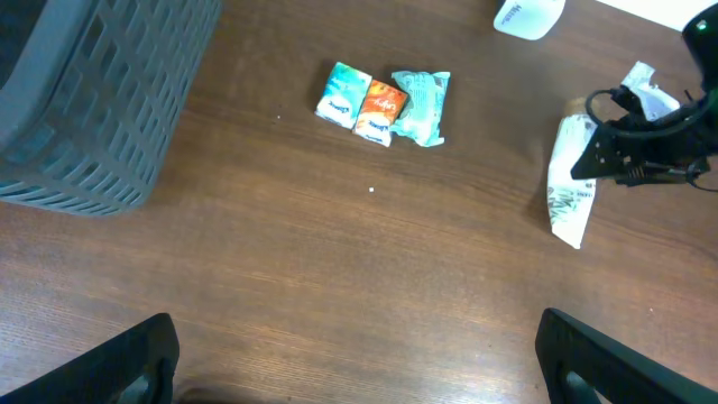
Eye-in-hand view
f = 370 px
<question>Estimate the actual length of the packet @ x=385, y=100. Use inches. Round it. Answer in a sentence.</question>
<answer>The length of the packet @ x=385, y=100 is about 3 in.</answer>
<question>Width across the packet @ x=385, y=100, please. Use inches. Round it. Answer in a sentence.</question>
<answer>The true width of the packet @ x=385, y=100 is 2 in.</answer>
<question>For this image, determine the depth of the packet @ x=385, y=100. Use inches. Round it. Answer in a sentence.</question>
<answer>Measured from the camera, the packet @ x=385, y=100 is 18 in away.</answer>
